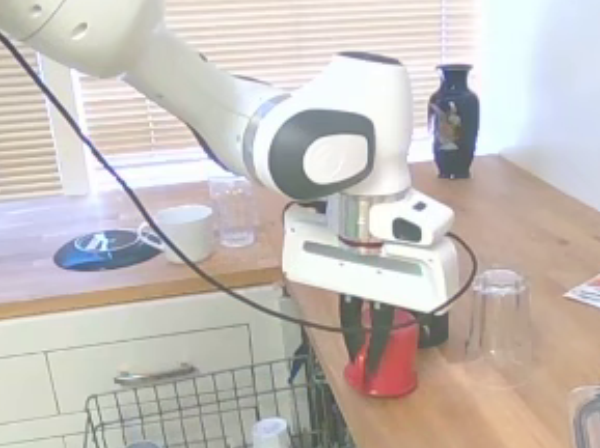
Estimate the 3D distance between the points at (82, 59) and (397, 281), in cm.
38.5
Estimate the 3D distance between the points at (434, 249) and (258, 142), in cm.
20.6
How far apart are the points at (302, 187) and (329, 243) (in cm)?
14.5
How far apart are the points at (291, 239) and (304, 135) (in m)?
0.195
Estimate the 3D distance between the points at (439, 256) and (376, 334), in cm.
13.3
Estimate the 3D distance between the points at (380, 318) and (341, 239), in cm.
9.9
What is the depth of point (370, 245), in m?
0.833
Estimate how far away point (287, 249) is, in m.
0.898
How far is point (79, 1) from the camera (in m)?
0.564
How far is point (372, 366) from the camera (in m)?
0.913
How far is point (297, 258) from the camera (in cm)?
89.6
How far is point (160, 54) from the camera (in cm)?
72.8
